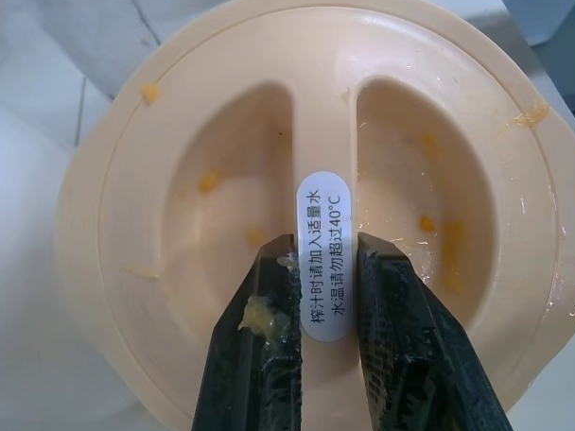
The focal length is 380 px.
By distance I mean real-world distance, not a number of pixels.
Question: Say how far point (x=544, y=108) is from point (x=387, y=365).
Answer: 8.5 centimeters

Question: Would you say point (x=544, y=108) or point (x=387, y=365) is farther from the camera?
Answer: point (x=544, y=108)

Question: Would you say point (x=546, y=331) lies more than 20 centimeters from where the camera is?
Answer: no

Question: I want to know how far point (x=561, y=271) is from the camera.
Answer: 9.7 centimeters

Question: How far back from the lens is point (x=213, y=308)?
Answer: 11.5 centimeters

Question: Give me the range from the camera to point (x=519, y=182).
Answer: 10.1 centimeters

Question: what depth is point (x=139, y=133) at
Answer: 10.2 centimeters

Question: distance point (x=213, y=308) and point (x=561, y=271)
Answer: 9.7 centimeters

